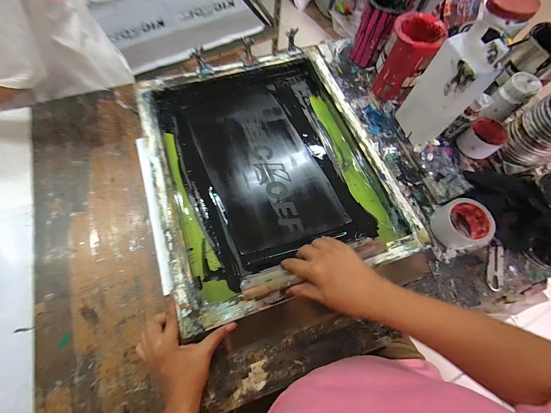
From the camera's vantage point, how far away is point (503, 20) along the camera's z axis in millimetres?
558

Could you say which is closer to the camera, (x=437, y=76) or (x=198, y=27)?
(x=437, y=76)

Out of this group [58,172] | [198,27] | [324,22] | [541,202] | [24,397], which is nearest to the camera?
[24,397]

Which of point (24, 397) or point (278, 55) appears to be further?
point (278, 55)

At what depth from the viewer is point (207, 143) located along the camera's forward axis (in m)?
0.59

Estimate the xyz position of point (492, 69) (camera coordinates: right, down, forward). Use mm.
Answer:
(356, -224, 409)

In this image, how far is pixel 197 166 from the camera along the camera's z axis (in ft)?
1.81

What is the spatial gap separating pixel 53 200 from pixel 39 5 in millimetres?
381

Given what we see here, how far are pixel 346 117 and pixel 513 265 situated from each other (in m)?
0.46

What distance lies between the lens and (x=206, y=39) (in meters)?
1.31

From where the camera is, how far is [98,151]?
1.872 feet

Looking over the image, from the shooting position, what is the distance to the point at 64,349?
1.385 feet

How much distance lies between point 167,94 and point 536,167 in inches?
34.64

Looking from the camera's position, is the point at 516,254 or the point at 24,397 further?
the point at 516,254

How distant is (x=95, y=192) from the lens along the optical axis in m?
0.53

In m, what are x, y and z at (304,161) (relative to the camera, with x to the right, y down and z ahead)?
(0.066, -0.100, 0.563)

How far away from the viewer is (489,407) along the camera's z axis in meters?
0.23

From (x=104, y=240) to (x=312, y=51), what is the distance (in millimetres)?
660

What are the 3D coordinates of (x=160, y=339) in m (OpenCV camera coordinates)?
(-0.178, 0.206, 0.387)

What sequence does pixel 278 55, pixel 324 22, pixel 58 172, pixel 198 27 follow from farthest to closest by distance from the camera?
1. pixel 324 22
2. pixel 198 27
3. pixel 278 55
4. pixel 58 172

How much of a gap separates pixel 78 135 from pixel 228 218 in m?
0.42

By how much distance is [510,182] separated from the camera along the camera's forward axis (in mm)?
521

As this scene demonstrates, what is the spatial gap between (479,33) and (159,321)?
704 mm
